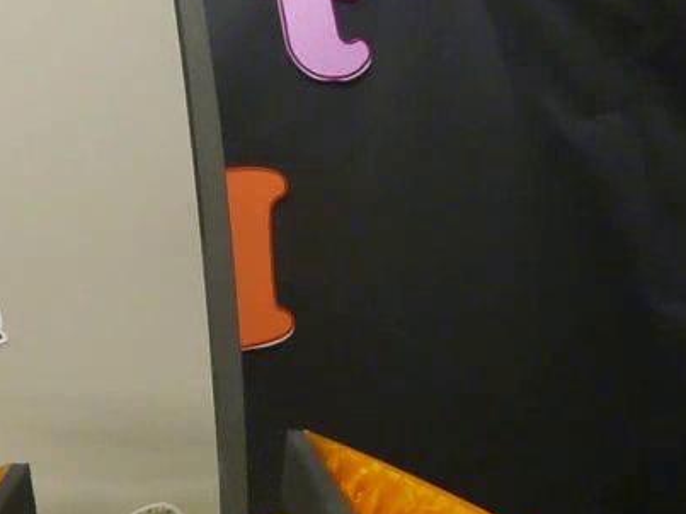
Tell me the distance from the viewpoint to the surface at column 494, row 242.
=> 105.7cm
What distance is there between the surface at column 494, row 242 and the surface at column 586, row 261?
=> 19.7cm
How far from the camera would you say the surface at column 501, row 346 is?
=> 107.3cm
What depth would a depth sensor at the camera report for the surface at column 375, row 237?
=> 97.5cm
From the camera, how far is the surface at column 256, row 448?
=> 92.5cm
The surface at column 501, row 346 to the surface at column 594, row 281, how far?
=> 23.7cm
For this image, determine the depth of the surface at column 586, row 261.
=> 100.8cm
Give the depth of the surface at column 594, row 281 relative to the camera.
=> 99.4cm
